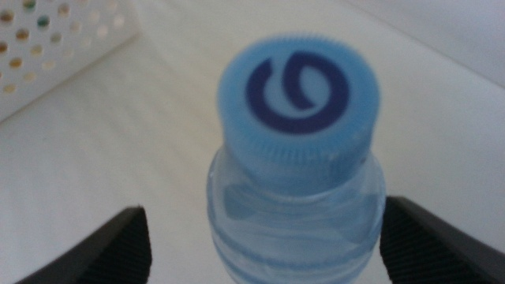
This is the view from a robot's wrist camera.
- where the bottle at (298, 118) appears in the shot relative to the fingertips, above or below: above
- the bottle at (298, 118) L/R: right
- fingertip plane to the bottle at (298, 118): 13 centimetres
